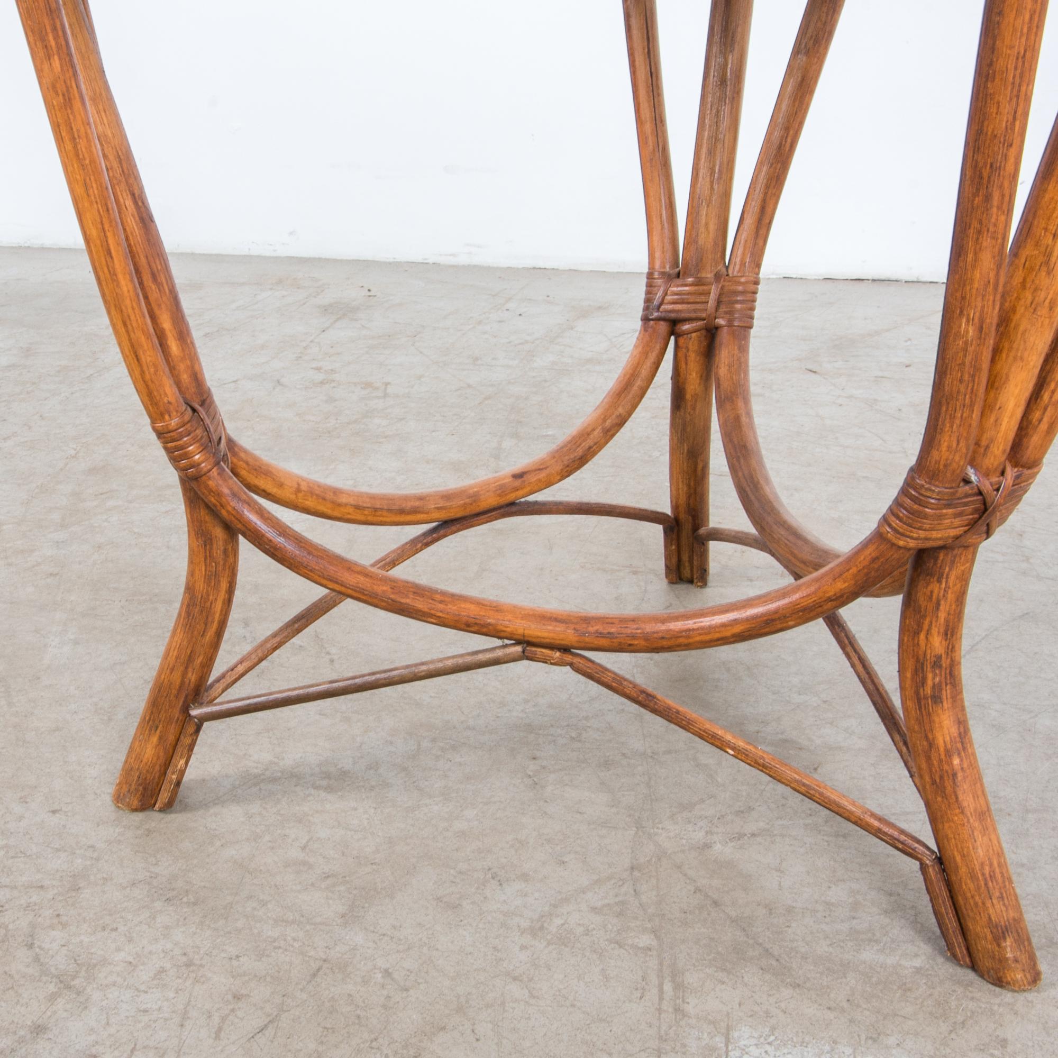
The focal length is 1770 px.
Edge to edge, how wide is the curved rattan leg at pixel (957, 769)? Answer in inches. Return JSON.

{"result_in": 1.4}

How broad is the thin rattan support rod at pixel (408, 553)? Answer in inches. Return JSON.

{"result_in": 0.5}

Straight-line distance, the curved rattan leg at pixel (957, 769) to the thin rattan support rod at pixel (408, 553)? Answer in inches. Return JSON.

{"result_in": 17.7}

